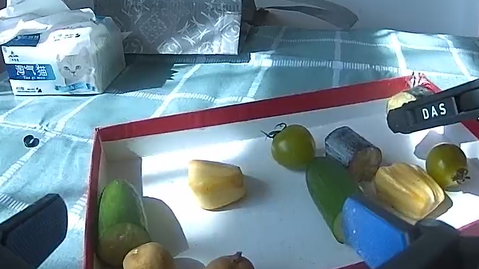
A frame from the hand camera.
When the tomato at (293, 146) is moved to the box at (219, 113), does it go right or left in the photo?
Left
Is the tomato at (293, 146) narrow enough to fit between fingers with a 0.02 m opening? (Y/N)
N
